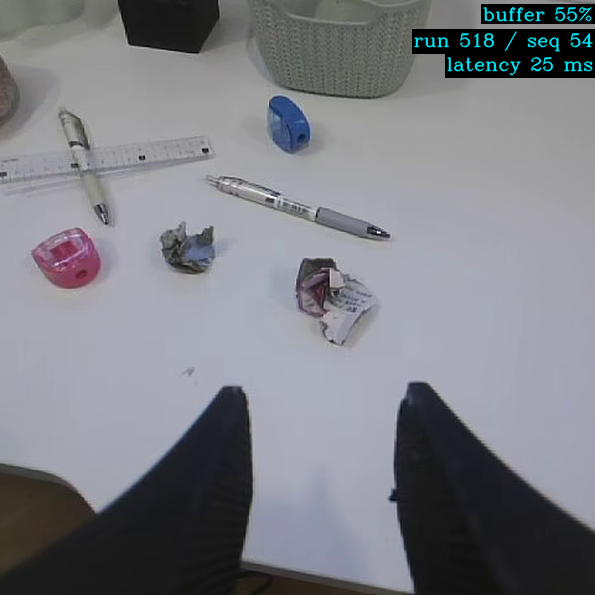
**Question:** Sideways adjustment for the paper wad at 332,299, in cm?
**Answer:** right: 1.2

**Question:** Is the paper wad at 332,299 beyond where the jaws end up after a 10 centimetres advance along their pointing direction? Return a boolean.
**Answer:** True

